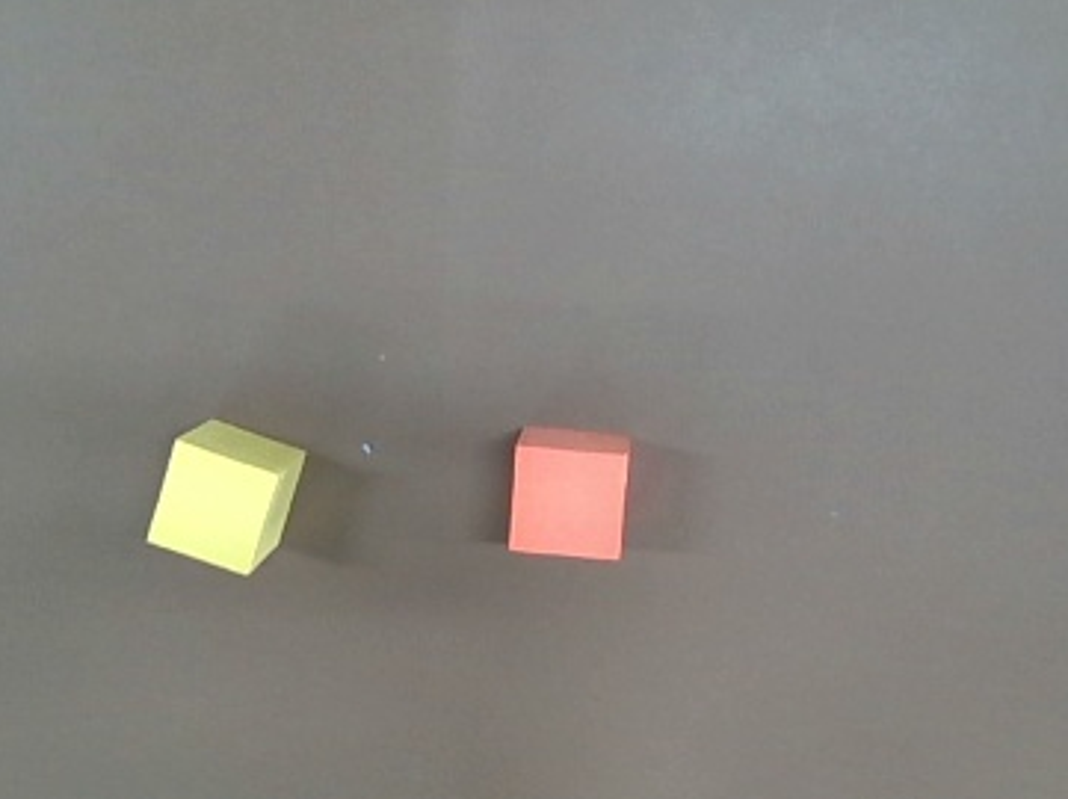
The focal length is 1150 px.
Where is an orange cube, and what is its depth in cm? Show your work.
Pixel: (569, 474)
Endpoints: (513, 489), (622, 497)
Size in pixels = √((622 - 513)² + (497 - 489)²) = 109 px
Physical size ≈ 6.0 cm
Distance from the camera = focal length × physical size / size in pixels = 1150 × 6.0 / 109 = 63.3 cm
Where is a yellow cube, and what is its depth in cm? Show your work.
Pixel: (232, 477)
Endpoints: (203, 562), (246, 432)
Size in pixels = √((246 - 203)² + (562 - 432)²) = 137 px
Physical size ≈ 7.7 cm
Distance from the camera = focal length × physical size / size in pixels = 1150 × 7.7 / 137 = 64.6 cm
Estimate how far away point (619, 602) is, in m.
0.698
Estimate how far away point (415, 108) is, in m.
0.644
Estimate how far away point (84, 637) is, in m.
0.709
